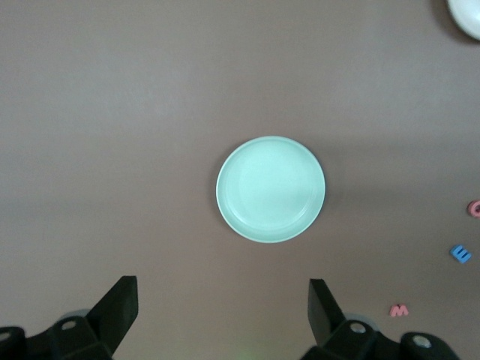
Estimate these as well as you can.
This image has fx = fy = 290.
Prompt: How much lateral travel brings the tool tip in line with the pale mint-green round plate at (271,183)?
Response: Roughly 0.064 m right.

Prompt: vertical offset of the pale mint-green round plate from the tool axis in the gripper's frame?
Response: Jog 0.028 m up.

Prompt: What's the approach-axis offset to the pale mint-green round plate from the fingertips?
Response: The pale mint-green round plate: 0.390 m.

